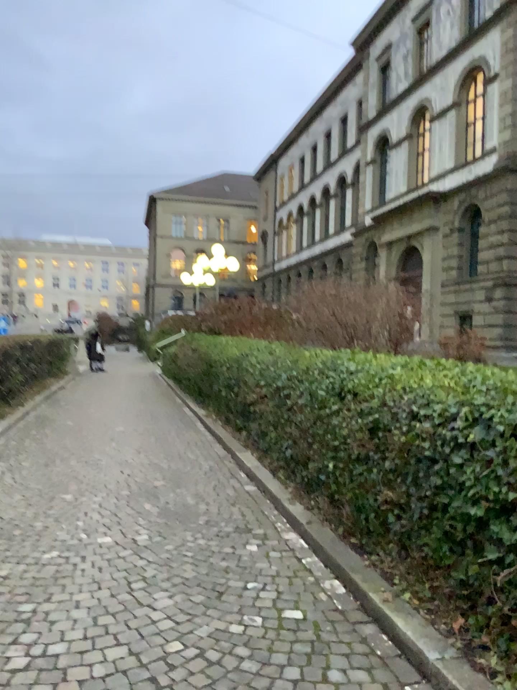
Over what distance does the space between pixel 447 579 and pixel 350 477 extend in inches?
49.4

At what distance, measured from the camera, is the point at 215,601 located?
3.04m

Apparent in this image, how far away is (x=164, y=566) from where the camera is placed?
11.4ft

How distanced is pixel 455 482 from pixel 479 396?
49cm

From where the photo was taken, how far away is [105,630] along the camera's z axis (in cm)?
275

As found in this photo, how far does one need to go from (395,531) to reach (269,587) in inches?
32.1

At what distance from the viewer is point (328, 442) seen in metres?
4.50

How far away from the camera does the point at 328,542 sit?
12.3 ft

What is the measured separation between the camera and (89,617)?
9.43 feet

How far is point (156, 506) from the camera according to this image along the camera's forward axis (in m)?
4.63

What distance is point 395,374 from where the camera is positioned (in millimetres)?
4055

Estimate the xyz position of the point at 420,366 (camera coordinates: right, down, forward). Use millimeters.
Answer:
(1179, 211, 4133)

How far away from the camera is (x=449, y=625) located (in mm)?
2656

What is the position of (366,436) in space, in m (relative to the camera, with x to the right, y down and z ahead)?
(0.75, 0.68, 3.93)

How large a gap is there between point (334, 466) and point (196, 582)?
152 centimetres

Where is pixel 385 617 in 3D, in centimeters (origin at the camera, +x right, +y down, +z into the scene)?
(64, 140, 285)
